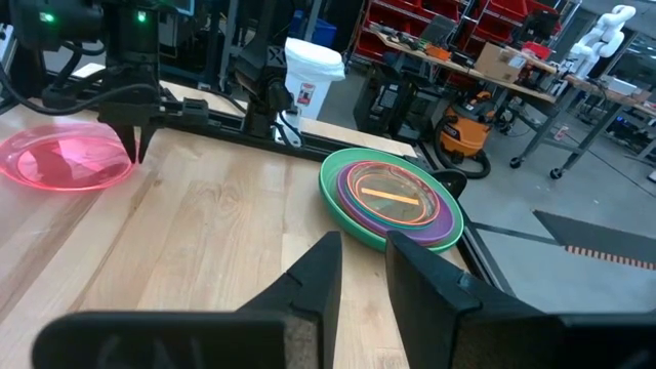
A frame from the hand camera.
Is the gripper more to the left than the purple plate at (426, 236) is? yes
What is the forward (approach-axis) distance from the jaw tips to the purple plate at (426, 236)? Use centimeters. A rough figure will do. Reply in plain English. Along the gripper's pointing direction, the purple plate at (426, 236) lies ahead of the fingertips by 33 cm.
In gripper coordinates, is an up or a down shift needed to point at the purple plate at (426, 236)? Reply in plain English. For pointing at the purple plate at (426, 236), the required vertical shift in gripper coordinates is down.
